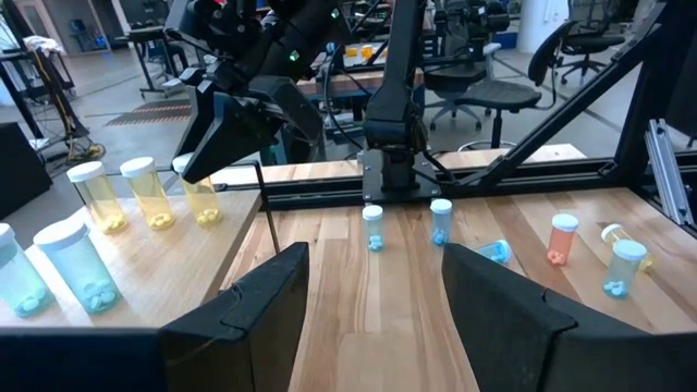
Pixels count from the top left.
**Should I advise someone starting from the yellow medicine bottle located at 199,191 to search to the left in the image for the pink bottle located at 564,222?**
no

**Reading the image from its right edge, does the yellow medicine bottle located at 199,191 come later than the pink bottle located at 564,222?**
yes

